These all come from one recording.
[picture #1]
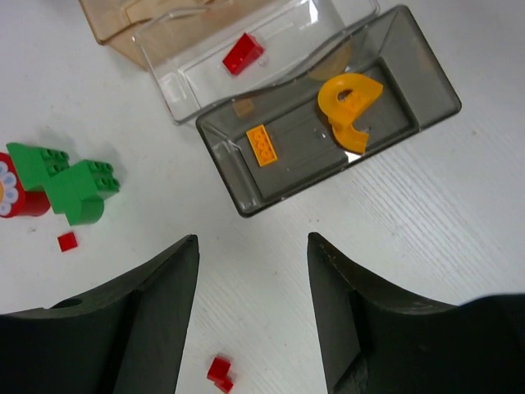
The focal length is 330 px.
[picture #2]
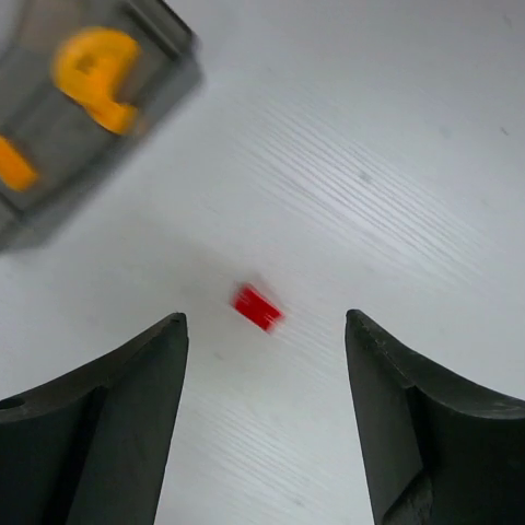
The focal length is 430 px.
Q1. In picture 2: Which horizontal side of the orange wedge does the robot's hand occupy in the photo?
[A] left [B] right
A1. B

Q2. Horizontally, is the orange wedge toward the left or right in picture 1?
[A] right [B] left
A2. A

